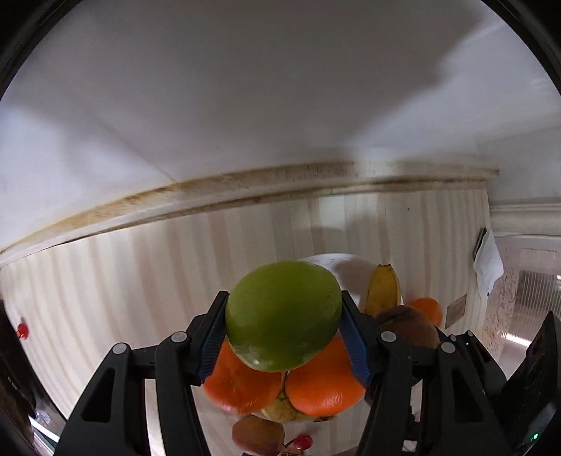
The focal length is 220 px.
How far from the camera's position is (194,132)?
0.275 ft

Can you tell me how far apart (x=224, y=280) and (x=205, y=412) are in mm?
186

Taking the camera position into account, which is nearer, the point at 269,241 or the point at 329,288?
the point at 329,288

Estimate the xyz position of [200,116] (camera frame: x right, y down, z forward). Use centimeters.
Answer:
(-3.2, -4.8, 7.2)

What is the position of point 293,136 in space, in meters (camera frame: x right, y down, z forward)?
(0.007, -0.056, 0.111)

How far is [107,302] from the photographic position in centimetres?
16.6

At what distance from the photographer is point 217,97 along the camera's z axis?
6.3 cm

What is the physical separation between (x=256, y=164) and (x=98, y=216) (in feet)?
0.474

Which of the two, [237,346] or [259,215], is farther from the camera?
[259,215]

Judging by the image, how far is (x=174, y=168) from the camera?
11.9 centimetres

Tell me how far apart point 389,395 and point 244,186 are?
0.551ft

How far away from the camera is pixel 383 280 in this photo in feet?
0.554

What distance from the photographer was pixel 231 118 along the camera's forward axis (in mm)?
80

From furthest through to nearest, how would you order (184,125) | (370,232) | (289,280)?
1. (370,232)
2. (289,280)
3. (184,125)

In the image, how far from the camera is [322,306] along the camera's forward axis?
0.304 ft

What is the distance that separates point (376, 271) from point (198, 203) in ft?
0.551

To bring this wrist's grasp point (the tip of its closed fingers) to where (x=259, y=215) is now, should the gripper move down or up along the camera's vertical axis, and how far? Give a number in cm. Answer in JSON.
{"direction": "up", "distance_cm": 5.4}

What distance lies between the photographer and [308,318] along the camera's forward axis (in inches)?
3.47

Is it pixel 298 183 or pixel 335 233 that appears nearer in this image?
pixel 298 183

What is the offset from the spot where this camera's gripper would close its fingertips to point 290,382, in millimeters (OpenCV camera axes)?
(8, 89, 24)

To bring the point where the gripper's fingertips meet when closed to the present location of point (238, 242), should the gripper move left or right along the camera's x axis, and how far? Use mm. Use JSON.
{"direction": "left", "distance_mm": 38}

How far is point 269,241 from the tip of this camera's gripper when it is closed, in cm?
7.6

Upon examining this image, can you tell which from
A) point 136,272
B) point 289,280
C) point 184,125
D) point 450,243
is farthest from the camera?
point 450,243

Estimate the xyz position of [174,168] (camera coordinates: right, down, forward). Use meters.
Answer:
(-0.066, -0.043, 0.119)

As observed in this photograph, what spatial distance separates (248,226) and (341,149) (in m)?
0.104

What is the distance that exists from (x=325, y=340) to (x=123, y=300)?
0.649 ft

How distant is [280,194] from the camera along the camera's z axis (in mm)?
198
